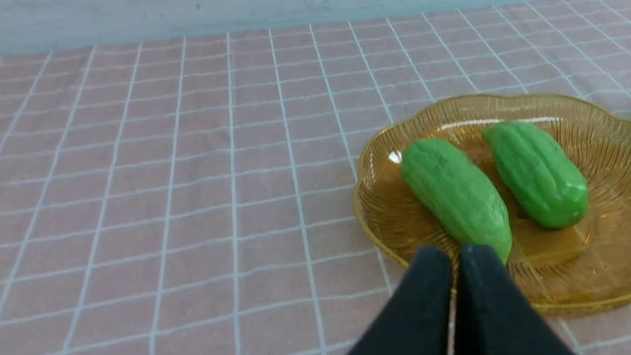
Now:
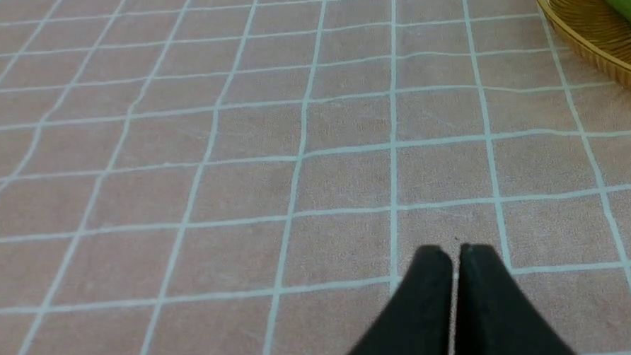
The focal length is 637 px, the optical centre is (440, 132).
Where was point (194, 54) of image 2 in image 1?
[38, 292]
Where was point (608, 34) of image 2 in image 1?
[421, 233]
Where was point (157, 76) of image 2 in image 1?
[1, 321]
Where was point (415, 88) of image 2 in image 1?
[257, 306]
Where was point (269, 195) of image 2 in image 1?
out of view
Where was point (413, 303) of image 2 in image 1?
on the gripper
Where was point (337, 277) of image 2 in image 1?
out of view
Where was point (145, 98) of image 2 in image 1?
out of view
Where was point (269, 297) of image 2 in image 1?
out of view
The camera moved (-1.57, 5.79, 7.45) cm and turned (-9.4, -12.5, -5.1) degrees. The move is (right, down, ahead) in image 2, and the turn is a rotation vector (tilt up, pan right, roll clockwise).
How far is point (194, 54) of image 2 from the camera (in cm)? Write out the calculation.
Match in image 1: (38, 292)
Lens distortion: small
With the camera's turn undone = (38, 292) rotated by (9.4, 12.5, 5.1) degrees = (211, 148)
Parallax in y = 148 - 54 = 94 px
Pixels from centre = 148 - 132 = 16 px
Depth = (focal length * move down - pixels from centre * move ahead) / parallax = (637 * 5.79 - 16 * 7.45) / 94 = (3688.23 - 119.2) / 94 = 3569.03 / 94 = 38.0 cm
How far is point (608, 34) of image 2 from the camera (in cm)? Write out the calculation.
Match in image 1: (421, 233)
Lens distortion: small
With the camera's turn undone = (421, 233) rotated by (9.4, 12.5, 5.1) degrees = (557, 132)
Parallax in y = 132 - 34 = 98 px
Pixels from centre = 132 - 132 = 0 px
Depth = (focal length * move down - pixels from centre * move ahead) / parallax = (637 * 5.79 - 0 * 7.45) / 98 = (3688.23 - 0) / 98 = 3688.23 / 98 = 37.6 cm
